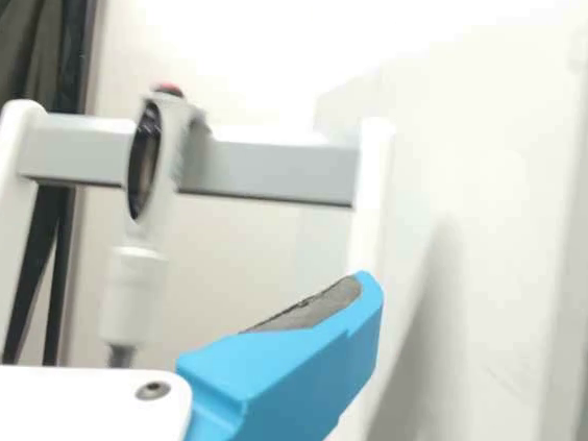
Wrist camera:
Input: Give the depth of the pipette at (x=133, y=293) relative to the camera.
1) 0.275 m
2) 0.130 m
Output: 1
Input: So how far away from us is point (x=483, y=284) in this picture?
1) 0.136 m
2) 0.286 m
Output: 2
Input: Say the depth of point (x=410, y=411).
1) 0.333 m
2) 0.159 m
Output: 1
Input: Give an estimate of the distance between the pipette at (x=133, y=293) and point (x=400, y=202).
1) 0.396 m
2) 0.220 m
Output: 2
Input: distance camera point (x=523, y=335)
1) 0.453 m
2) 0.143 m
3) 0.081 m
4) 0.255 m
Output: 4
Input: In terms of distance from the camera, by what margin does point (x=407, y=138) exceed point (x=252, y=158)?
1) 0.301 m
2) 0.033 m
3) 0.143 m
4) 0.068 m
Output: 4
Input: Is point (x=542, y=347) further away from the camera than point (x=400, y=202)?
1) No
2) Yes
Output: 1
Input: Determine the distance from point (x=542, y=347) to point (x=252, y=158).
1) 0.442 m
2) 0.941 m
3) 0.207 m
Output: 3
